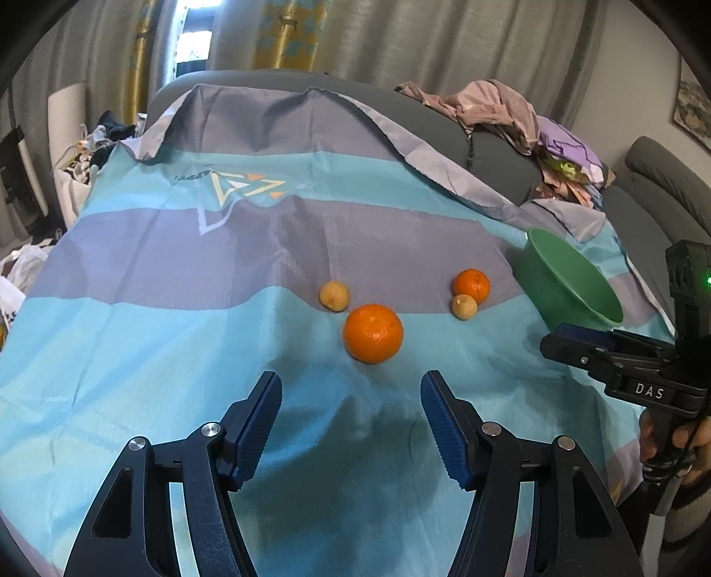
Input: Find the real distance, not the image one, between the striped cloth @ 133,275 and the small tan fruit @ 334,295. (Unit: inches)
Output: ~8.0 inches
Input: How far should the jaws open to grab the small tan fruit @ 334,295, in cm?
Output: ~2.8 centimetres
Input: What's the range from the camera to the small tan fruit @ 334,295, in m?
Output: ~0.230 metres
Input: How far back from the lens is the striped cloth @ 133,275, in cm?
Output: ~20.4 centimetres
